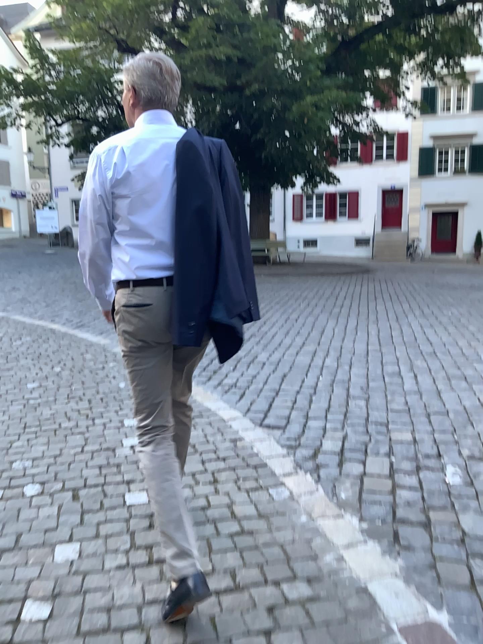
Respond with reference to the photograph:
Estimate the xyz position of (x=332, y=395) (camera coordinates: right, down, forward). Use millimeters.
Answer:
(682, 595, 4004)

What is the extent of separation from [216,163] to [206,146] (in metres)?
0.07

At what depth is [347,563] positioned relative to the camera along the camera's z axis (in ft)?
6.78

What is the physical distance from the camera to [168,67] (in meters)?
1.82

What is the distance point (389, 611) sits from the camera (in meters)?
1.80

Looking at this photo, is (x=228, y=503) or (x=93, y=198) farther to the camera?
(x=228, y=503)

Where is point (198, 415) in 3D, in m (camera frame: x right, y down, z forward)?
(-0.28, 0.67, 3.60)

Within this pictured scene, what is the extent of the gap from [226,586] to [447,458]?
158cm

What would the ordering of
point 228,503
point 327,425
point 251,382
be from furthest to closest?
1. point 251,382
2. point 327,425
3. point 228,503

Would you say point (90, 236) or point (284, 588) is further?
point (284, 588)

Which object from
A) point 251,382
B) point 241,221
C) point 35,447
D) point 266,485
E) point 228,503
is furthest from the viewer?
point 251,382

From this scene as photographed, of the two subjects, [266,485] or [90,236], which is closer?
[90,236]

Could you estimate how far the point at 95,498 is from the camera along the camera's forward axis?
8.23 ft

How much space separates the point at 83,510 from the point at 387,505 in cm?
138

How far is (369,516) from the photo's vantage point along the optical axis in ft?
7.93

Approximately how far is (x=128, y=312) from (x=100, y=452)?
150 cm

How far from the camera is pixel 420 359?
4.84m

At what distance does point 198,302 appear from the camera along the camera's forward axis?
5.78 feet

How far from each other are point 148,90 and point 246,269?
26.6 inches

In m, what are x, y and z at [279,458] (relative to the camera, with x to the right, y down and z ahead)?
(0.22, 0.79, 2.98)

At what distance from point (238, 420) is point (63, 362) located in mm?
2186

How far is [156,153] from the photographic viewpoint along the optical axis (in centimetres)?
171

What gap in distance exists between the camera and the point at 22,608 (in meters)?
1.78
